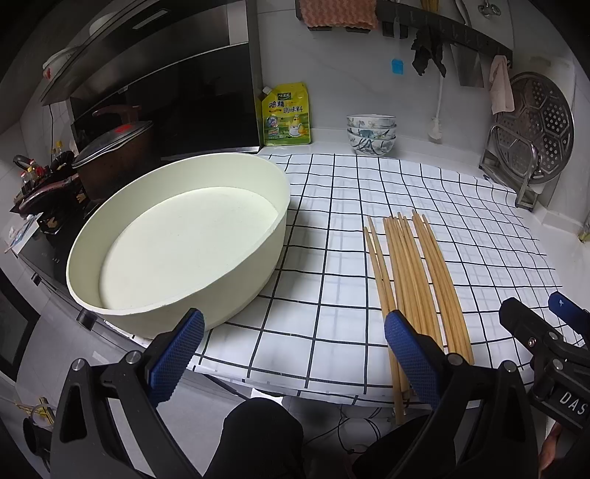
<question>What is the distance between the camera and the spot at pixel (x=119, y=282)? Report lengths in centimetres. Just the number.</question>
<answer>21.1</answer>
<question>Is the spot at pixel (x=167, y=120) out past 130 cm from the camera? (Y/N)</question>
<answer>N</answer>
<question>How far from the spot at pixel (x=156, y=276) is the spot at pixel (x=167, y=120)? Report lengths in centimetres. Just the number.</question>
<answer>54.3</answer>
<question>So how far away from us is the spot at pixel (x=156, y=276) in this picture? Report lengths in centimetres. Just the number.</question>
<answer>21.8</answer>
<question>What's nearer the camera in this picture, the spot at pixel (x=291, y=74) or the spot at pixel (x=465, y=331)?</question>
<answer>spot at pixel (x=465, y=331)</answer>
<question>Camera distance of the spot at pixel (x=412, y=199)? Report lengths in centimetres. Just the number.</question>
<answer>35.2</answer>
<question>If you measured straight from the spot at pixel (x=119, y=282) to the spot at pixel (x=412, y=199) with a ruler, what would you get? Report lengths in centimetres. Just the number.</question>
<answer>45.8</answer>
